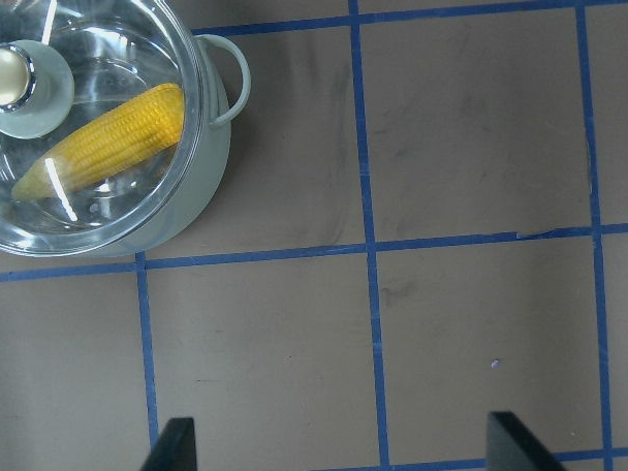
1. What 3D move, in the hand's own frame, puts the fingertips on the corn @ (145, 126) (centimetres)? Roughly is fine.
15 centimetres left, 14 centimetres up, 26 centimetres forward.
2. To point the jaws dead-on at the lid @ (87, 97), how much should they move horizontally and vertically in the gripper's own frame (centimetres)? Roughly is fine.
21 centimetres left, 17 centimetres up.
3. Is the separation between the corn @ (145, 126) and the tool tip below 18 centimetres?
No.
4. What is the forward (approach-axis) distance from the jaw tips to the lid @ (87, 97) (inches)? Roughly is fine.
Around 12 inches.
